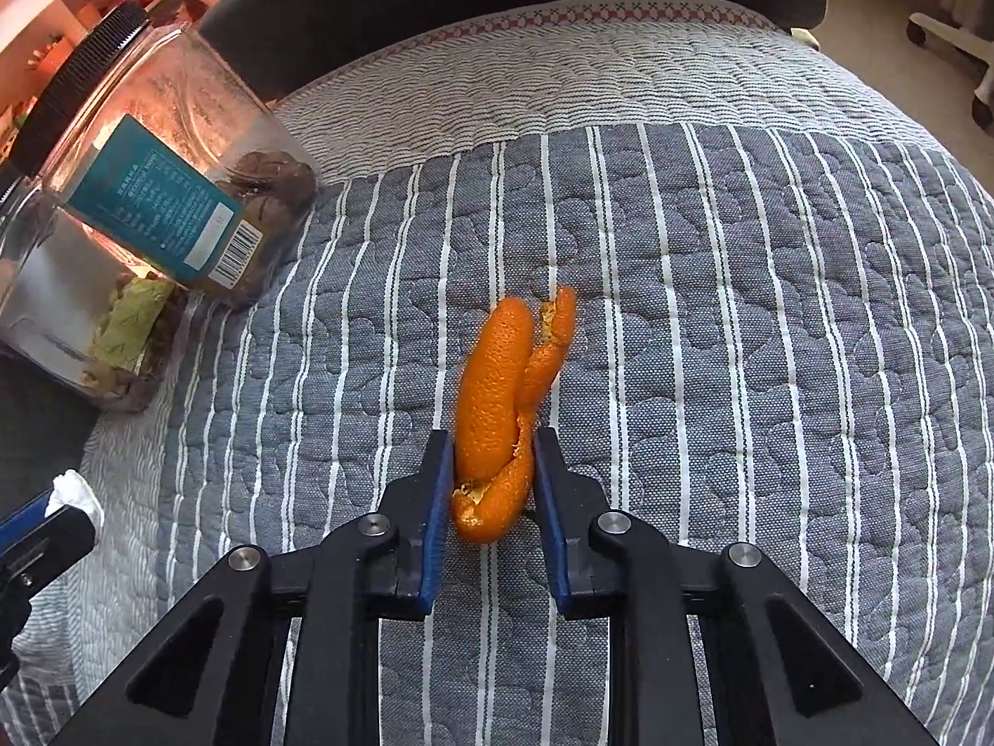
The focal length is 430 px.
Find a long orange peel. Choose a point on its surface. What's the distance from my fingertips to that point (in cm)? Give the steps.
Where the fingertips would meet: at (496, 451), depth ≈ 12.9 cm
Long orange peel: at (508, 376), depth ≈ 12.0 cm
Forward = object depth − fingertip depth = 12.0 − 12.9 = -0.9 cm
Right of the fingertips ≈ 0.3 cm
Down from the fingertips ≈ -2.4 cm
Straight-line distance = √(forward² + right² + down²) = √((-0.9)² + 0.3² + (-2.4)²) = 2.6 cm
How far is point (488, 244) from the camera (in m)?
0.170
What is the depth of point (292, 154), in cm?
19.9
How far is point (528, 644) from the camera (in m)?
0.116
